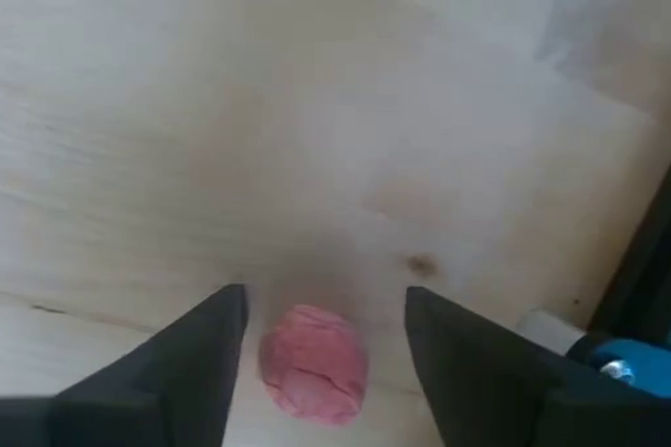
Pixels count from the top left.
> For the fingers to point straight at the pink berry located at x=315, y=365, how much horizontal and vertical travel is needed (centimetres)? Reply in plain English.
Depth aside, aligning with the pink berry located at x=315, y=365 needs a move of 0.6 cm left and 0.1 cm down.
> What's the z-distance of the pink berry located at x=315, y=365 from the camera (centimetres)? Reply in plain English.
From the lens, the pink berry located at x=315, y=365 is about 8.9 cm away.
